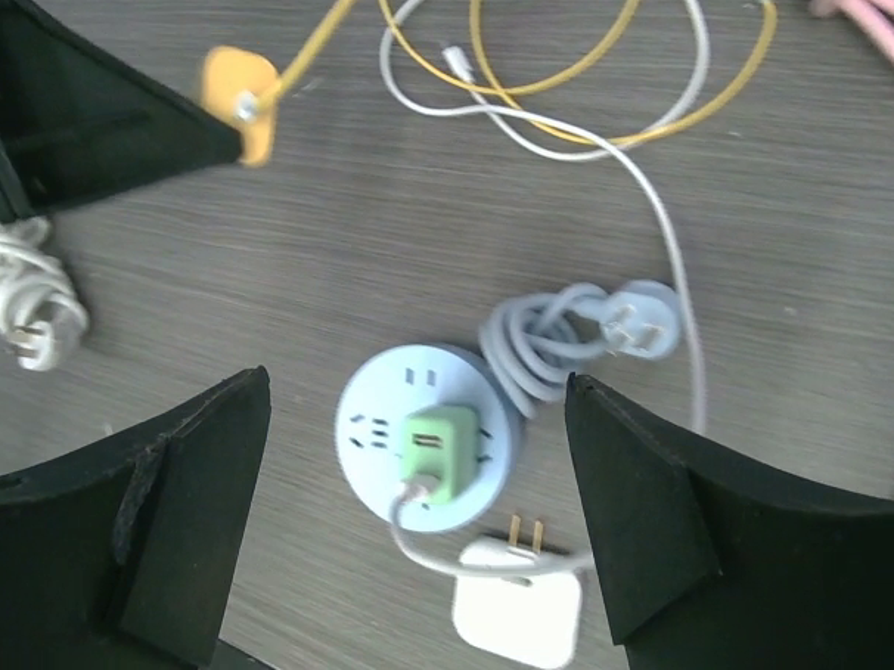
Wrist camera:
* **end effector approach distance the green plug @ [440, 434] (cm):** 4.2
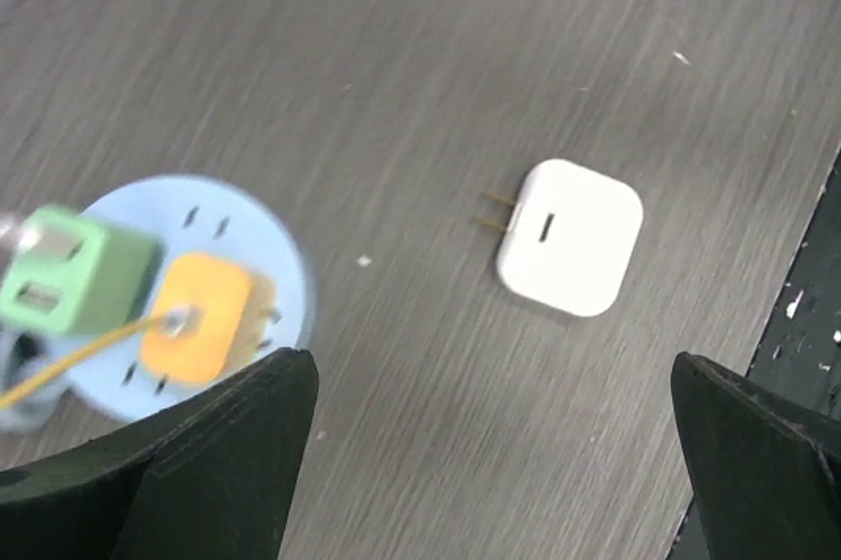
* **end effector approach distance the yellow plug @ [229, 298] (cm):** 4.8
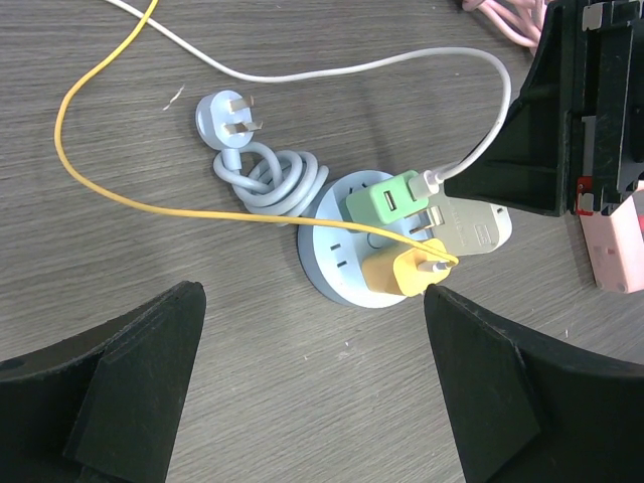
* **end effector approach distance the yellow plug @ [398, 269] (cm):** 6.1
